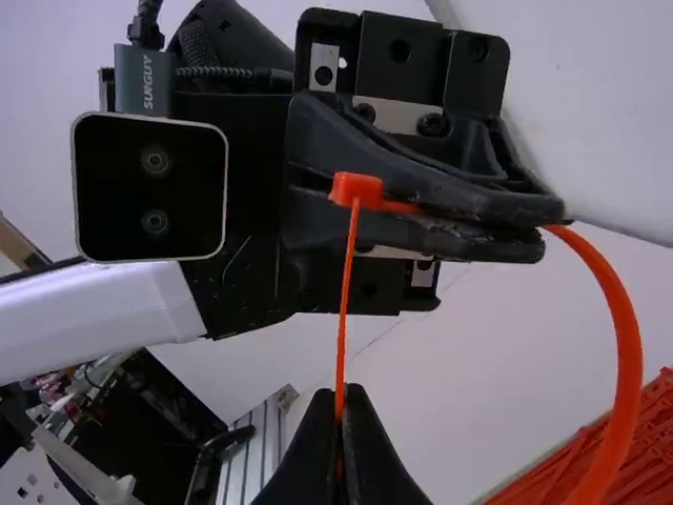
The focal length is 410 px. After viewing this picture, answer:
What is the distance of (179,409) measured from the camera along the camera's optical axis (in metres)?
2.04

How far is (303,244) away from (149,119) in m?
0.06

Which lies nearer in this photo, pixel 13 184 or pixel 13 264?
pixel 13 184

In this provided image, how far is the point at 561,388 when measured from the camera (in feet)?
1.62

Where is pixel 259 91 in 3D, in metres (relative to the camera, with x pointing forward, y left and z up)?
(0.180, 0.034, 0.073)

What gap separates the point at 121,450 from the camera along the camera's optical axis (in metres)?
1.78

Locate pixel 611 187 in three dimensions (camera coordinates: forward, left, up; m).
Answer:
(0.632, -0.423, 0.108)

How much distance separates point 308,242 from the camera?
113mm

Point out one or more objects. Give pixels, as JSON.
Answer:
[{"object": "tie", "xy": [623, 337]}, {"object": "thin strap", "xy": [344, 305]}]

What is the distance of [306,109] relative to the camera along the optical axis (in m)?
0.11

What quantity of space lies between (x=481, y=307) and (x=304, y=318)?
0.33 meters

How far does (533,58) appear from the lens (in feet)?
1.97

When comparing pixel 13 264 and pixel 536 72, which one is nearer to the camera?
pixel 536 72

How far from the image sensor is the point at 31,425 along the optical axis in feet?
1.01

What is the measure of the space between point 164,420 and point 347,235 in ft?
7.53

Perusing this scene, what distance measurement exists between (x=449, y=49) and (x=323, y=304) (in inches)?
3.57

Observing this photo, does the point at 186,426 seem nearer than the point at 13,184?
No

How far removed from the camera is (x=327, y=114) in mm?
105
